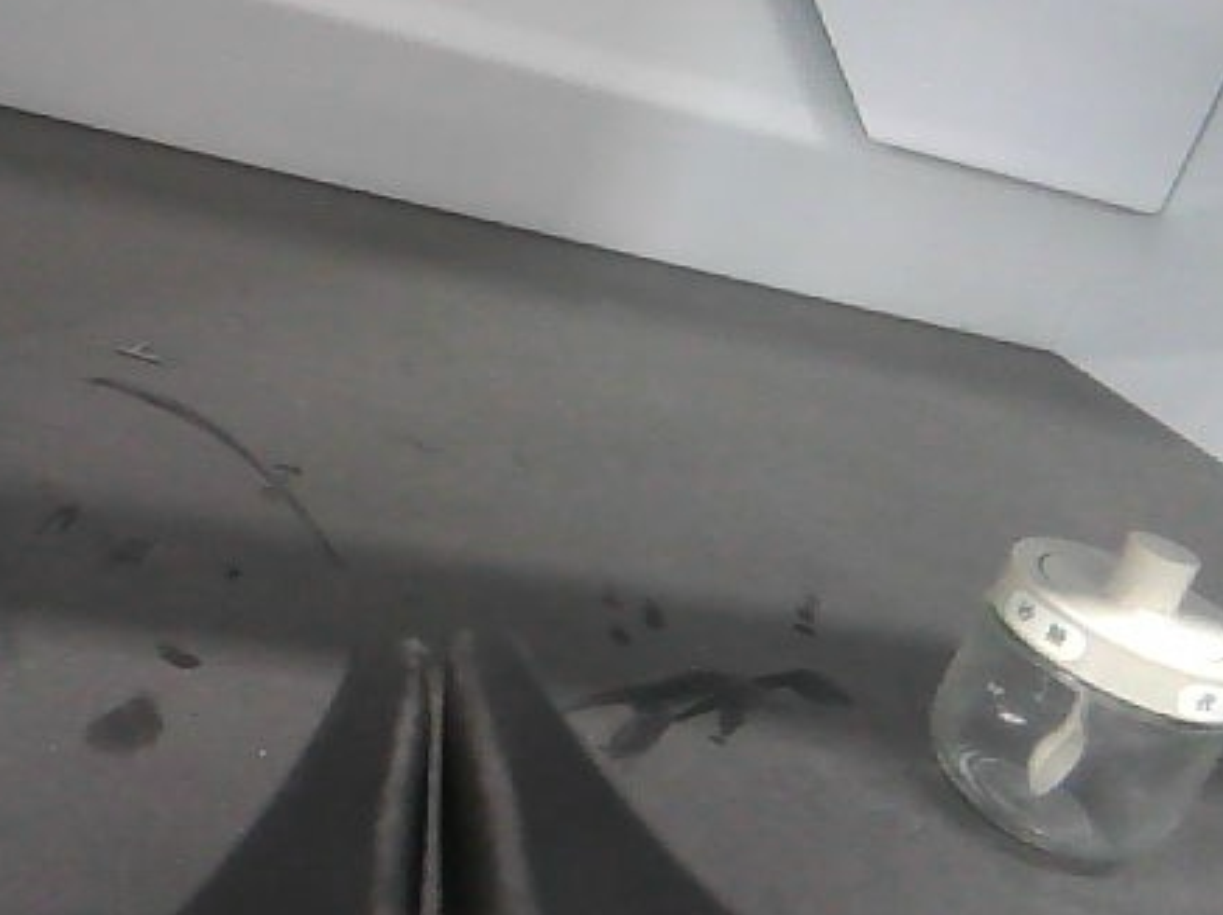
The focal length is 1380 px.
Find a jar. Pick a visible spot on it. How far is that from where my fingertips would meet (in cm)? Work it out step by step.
Where the fingertips would meet: pixel (443, 728), depth ≈ 12.0 cm
Jar: pixel (1098, 684), depth ≈ 42.2 cm
Ahead = object depth − fingertip depth = 42.2 − 12.0 = 30.2 cm
Right of the fingertips ≈ 19.9 cm
Down from the fingertips ≈ 6.1 cm
Total distance = √(ahead² + right² + down²) = √(30.2² + 19.9² + 6.1²) = 36.7 cm
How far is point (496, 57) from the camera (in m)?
0.980
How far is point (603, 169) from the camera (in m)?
1.030
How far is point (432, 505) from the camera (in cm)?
56.1
